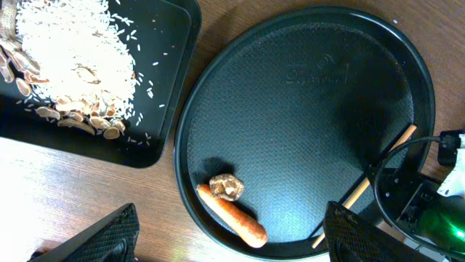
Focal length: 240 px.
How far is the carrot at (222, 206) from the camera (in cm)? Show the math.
Real size: about 12.7 cm
Edges: (198, 185), (264, 243)
Size in the image = sqrt((264 - 198)^2 + (243 - 185)^2) = 88 px
Distance = focal length * real size / size in the image = 240 * 12.7 / 88 = 34.6 cm
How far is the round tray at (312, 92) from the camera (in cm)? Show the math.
Real size: about 34.9 cm
Edges: (203, 230), (387, 24)
Size in the image = sqrt((387 - 203)^2 + (230 - 24)^2) = 276 px
Distance = focal length * real size / size in the image = 240 * 34.9 / 276 = 30.3 cm
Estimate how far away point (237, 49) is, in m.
0.27
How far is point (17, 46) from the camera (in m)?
0.23
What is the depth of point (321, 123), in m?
0.32
